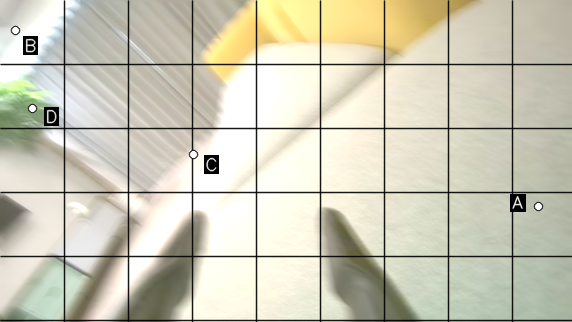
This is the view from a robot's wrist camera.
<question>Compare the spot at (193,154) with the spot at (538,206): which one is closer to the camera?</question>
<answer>spot at (538,206)</answer>
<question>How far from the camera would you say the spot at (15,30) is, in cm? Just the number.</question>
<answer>311</answer>
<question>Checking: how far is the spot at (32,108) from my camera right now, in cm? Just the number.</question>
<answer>271</answer>
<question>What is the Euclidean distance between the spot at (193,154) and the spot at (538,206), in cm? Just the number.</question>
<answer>370</answer>
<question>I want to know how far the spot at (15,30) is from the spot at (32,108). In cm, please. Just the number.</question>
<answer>120</answer>
